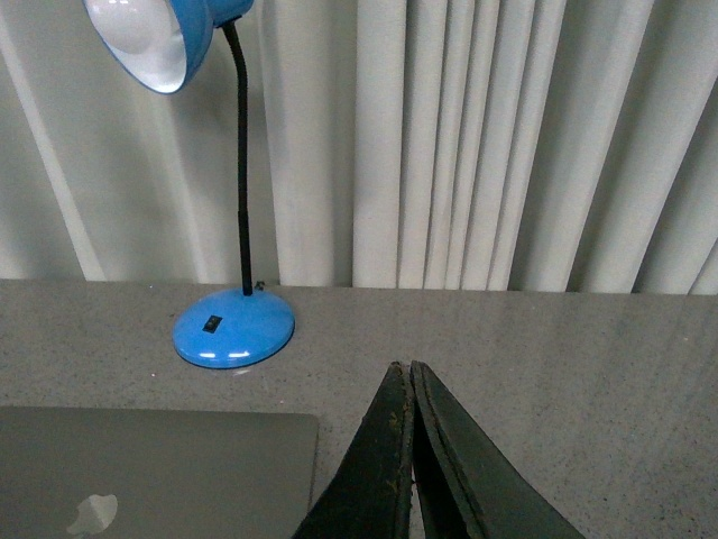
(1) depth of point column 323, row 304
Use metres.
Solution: around 0.585 metres
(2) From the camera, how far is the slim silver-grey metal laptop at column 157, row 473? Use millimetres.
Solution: around 358 millimetres
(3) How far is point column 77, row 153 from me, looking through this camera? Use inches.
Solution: around 21.1 inches
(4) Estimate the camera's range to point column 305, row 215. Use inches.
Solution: around 22.2 inches
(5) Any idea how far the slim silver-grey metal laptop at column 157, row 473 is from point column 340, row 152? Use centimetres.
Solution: around 39.2 centimetres
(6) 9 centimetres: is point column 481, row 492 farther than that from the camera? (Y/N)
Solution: N
